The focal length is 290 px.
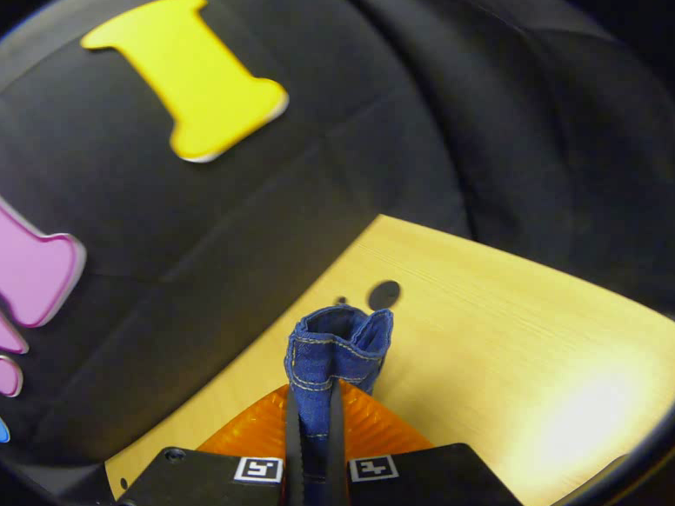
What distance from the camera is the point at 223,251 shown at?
0.360 meters

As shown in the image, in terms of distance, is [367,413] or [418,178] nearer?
[367,413]

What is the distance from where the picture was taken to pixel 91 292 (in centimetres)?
23.8

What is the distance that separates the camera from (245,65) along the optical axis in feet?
0.882

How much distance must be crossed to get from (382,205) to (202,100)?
0.407 meters

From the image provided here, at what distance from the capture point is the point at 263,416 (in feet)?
0.301

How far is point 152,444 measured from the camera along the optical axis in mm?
348

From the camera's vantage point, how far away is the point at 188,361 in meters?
0.384

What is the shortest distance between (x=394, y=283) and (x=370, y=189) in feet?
0.706

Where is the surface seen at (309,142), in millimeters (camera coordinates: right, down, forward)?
(-38, -187, 383)

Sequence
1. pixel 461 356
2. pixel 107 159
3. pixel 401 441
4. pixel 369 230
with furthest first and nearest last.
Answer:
pixel 369 230 → pixel 461 356 → pixel 107 159 → pixel 401 441

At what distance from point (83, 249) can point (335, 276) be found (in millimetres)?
408

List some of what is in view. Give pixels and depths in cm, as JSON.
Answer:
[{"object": "denim", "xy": [335, 350], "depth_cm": 11.8}]

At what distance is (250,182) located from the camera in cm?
34.7

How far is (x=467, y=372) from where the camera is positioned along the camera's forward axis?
26.7 centimetres

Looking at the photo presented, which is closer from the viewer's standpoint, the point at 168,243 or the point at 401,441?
the point at 401,441

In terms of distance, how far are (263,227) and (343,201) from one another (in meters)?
0.162

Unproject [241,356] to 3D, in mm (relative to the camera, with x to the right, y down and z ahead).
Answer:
(-173, 216, 457)
